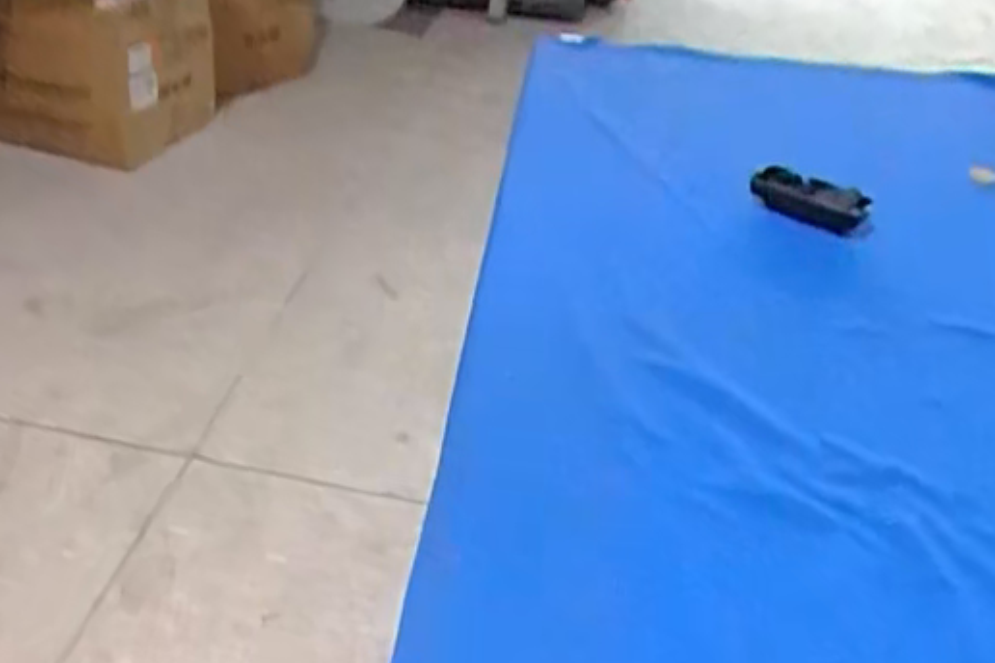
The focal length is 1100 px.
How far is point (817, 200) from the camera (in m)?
1.069
